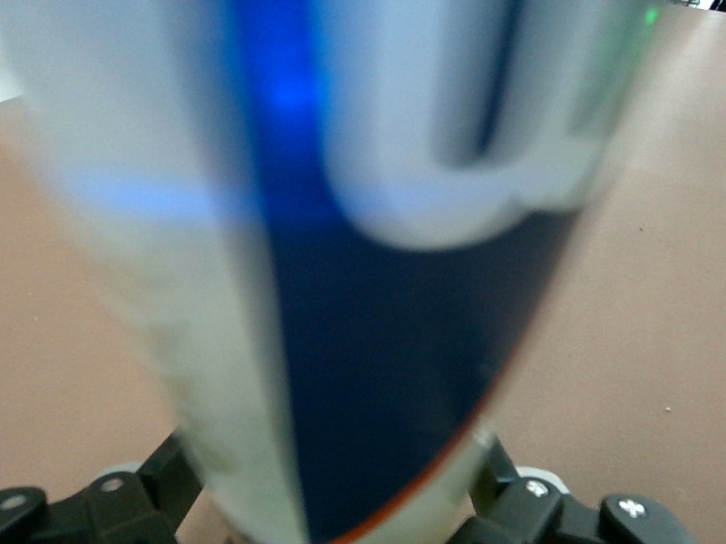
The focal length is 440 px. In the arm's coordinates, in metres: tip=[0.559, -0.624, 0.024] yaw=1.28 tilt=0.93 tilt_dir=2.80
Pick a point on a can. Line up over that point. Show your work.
Can: pixel (374, 319)
Spot straight below the gripper: (338, 442)
Offset right in the image ≈ 0.011 m
Offset up in the image ≈ 0.020 m
Image right, in the arm's axes = (cos(yaw), sin(yaw)) = (cos(1.28), sin(1.28)) = (0.287, 0.958)
Image up, in the arm's axes = (-sin(yaw), cos(yaw)) = (-0.958, 0.287)
Move = offset right · image right + offset up · image up = 0.011 · (0.287, 0.958) + 0.020 · (-0.958, 0.287) = (-0.016, 0.016) m
New position = tip + move = (0.559, -0.624) + (-0.016, 0.016) = (0.543, -0.608) m
Length of the move = √((-0.016)² + 0.016²) = 0.023 m
Lined up already (within 0.02 m)? 0.023 ≥ 0.02, so no
